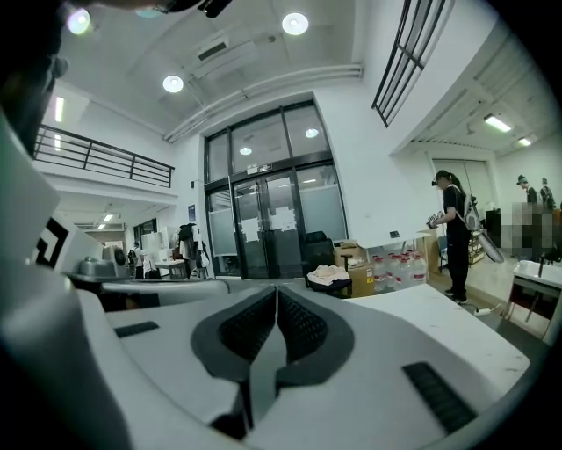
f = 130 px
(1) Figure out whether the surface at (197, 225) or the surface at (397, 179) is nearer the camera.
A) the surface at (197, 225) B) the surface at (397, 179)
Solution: B
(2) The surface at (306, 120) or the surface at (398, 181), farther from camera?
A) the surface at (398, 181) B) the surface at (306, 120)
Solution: B
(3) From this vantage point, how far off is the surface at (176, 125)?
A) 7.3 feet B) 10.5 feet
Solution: B
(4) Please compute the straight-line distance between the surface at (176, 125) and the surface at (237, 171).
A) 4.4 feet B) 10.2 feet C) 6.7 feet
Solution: B
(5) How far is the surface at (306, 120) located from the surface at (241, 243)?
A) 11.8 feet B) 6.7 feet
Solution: A
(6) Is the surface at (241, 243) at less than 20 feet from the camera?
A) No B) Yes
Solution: B
